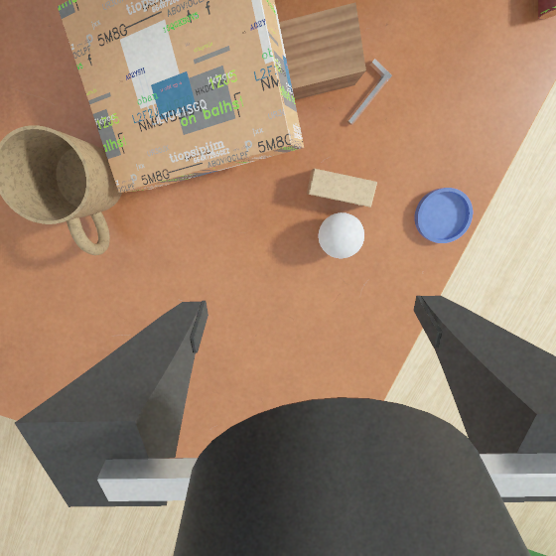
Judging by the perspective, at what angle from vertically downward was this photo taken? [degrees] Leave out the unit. 14
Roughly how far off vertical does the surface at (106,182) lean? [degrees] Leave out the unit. 4
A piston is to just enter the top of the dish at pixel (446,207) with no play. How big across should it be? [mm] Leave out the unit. 47
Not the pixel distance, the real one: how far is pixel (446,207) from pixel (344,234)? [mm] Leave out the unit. 117
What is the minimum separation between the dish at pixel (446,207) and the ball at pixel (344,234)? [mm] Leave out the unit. 57
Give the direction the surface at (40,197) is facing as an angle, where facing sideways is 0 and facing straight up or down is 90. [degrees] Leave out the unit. 4
